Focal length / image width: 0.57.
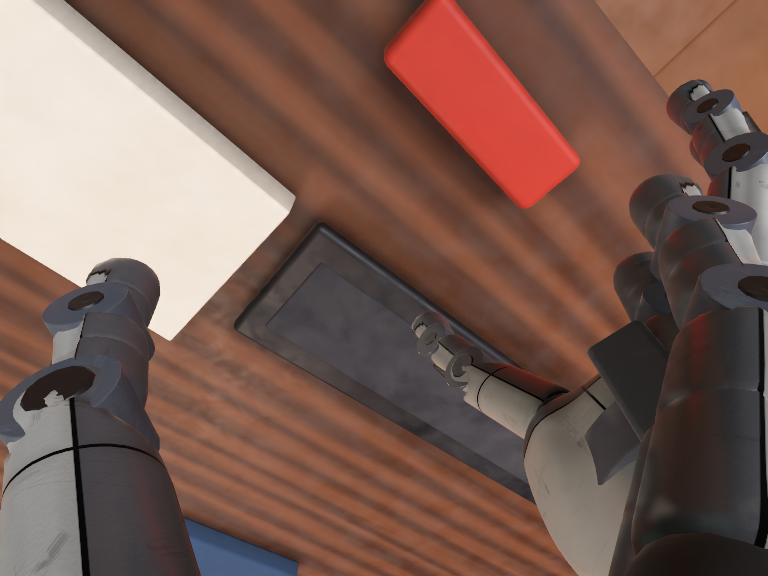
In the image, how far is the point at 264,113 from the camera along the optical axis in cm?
37.9

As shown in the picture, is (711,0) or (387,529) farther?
(711,0)

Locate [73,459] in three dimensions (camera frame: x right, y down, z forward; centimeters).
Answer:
(-4.4, 2.4, 6.4)

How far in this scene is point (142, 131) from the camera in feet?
1.14

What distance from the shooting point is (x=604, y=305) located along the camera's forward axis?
48.8 cm

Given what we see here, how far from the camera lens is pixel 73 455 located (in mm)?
64

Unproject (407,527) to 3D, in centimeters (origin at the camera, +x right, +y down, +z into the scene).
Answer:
(3.8, 38.6, 72.1)

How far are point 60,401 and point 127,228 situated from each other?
368 millimetres

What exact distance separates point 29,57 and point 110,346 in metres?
0.35

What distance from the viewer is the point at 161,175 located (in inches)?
14.44

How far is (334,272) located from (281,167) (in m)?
0.11

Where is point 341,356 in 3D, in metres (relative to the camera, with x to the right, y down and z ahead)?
(-0.046, 0.074, 0.486)

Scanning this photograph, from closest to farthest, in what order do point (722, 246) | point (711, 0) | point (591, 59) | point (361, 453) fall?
point (722, 246) → point (591, 59) → point (361, 453) → point (711, 0)

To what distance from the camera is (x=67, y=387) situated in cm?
7.7

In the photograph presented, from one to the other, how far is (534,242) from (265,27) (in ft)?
1.00

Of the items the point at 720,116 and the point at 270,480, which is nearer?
the point at 720,116

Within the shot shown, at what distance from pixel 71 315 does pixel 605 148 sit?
419 mm

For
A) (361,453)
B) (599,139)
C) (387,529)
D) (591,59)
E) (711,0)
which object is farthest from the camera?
(711,0)

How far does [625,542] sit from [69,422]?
8.6cm

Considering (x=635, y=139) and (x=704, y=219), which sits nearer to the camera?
(x=704, y=219)

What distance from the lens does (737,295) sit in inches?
2.65

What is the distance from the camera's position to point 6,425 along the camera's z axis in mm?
72

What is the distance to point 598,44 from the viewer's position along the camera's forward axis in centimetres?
35.3
